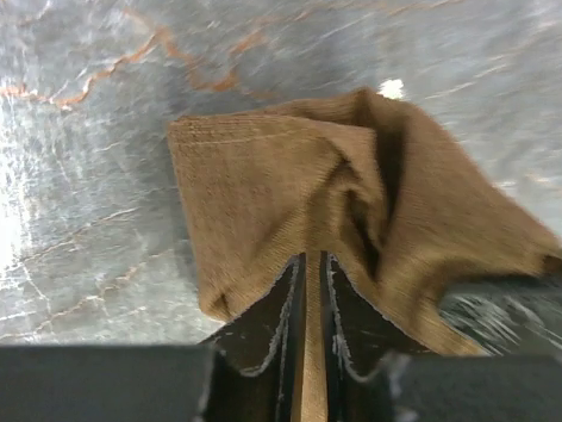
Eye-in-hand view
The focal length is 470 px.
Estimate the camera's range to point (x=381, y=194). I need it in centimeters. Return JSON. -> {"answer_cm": 14.2}
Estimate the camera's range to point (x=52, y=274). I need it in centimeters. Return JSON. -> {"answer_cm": 16.5}
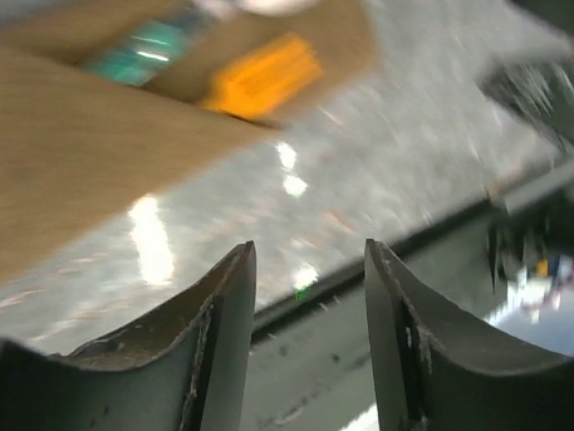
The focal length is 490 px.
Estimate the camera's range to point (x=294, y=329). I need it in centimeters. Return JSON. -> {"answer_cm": 32.5}
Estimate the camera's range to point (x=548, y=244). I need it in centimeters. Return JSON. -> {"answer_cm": 47.1}
